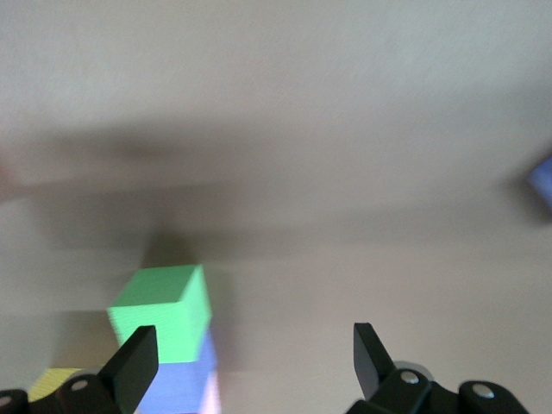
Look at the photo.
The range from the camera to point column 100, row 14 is 24.6 centimeters.
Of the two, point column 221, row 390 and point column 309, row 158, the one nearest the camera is point column 309, row 158.
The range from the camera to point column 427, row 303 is 32.2 centimeters.
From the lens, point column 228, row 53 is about 25.3 centimeters away.
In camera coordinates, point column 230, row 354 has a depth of 35.0 centimeters.
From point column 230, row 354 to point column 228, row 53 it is 28.9 centimeters.
